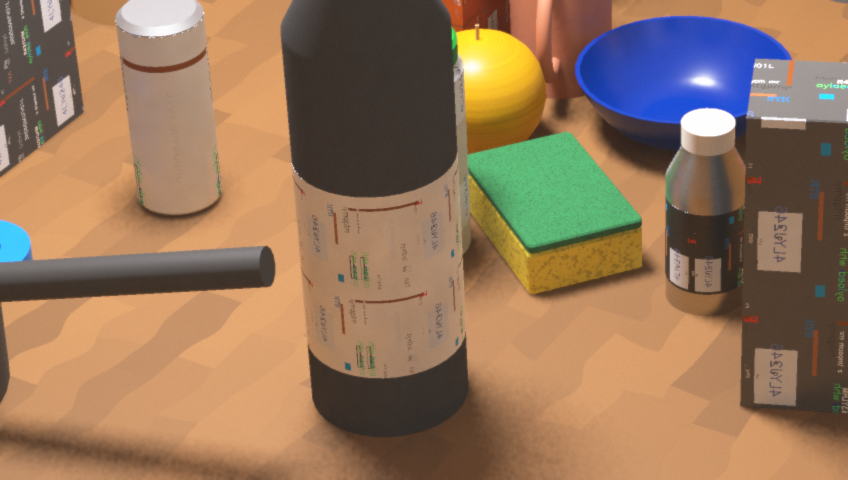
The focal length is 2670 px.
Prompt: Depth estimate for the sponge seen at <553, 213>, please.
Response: 1.58 meters

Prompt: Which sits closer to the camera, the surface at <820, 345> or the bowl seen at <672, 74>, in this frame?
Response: the surface at <820, 345>

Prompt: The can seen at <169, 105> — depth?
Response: 1.61 meters

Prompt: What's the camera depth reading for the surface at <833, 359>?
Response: 1.44 meters

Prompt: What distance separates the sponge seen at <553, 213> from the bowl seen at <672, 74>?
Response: 0.22 meters

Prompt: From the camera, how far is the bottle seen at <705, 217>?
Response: 1.51 meters

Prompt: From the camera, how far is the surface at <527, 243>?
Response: 1.55 meters

